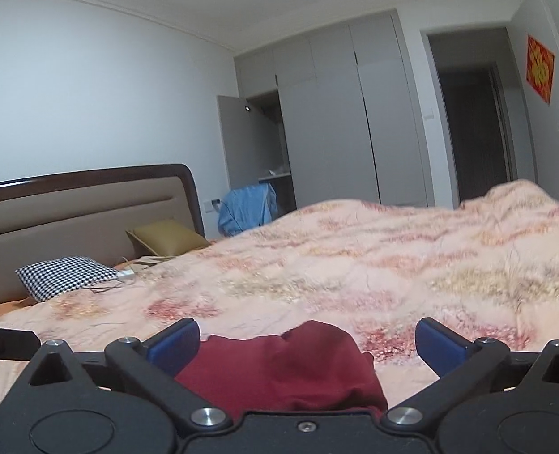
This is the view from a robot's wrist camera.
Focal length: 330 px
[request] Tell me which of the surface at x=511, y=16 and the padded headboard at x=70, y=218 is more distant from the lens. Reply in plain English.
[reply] The surface at x=511, y=16 is farther.
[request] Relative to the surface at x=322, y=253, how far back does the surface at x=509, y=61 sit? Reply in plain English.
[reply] It's 1.90 metres deeper.
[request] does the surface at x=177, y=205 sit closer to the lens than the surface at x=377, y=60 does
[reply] Yes
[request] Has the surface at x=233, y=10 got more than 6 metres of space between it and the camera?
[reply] No
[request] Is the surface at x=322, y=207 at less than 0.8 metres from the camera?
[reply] No
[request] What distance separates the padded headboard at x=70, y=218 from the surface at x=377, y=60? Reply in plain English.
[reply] roughly 2.72 metres
